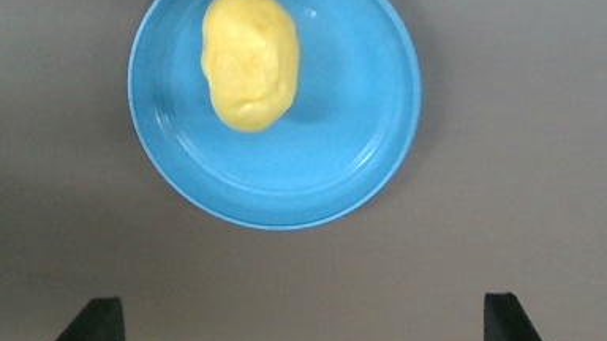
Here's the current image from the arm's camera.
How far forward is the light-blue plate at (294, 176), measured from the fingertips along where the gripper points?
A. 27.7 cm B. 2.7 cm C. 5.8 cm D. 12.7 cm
A
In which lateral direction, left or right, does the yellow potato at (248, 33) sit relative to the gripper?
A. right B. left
B
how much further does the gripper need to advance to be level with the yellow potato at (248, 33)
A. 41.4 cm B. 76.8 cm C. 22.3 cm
C
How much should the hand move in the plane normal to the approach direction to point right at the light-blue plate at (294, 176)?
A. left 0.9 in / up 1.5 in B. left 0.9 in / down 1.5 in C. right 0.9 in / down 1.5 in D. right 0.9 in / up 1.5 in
B
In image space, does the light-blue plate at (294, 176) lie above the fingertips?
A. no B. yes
B
